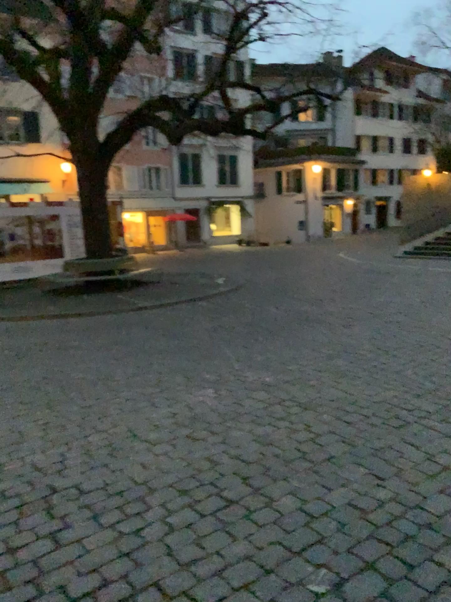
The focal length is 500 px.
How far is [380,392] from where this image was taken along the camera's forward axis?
156 inches

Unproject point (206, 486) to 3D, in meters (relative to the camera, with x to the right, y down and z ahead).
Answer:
(-0.09, 1.02, 2.65)

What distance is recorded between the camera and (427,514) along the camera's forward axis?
7.60ft

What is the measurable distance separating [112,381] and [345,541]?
9.97 feet

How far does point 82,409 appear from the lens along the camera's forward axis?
3.99m

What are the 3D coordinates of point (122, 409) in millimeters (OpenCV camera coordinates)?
(-804, 901, 3943)

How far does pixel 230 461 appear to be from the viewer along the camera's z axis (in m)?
2.94

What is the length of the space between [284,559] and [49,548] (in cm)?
104

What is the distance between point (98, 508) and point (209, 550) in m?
0.68

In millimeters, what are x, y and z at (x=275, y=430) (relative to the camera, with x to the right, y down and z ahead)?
(336, 907, 3354)

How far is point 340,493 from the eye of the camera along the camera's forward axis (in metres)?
2.52

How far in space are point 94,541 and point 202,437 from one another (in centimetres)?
114

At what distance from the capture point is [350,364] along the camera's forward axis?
4805mm

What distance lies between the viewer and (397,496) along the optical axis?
2.47 metres

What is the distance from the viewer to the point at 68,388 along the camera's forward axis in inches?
181

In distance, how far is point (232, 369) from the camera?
4.93m

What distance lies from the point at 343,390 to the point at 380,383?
363 mm
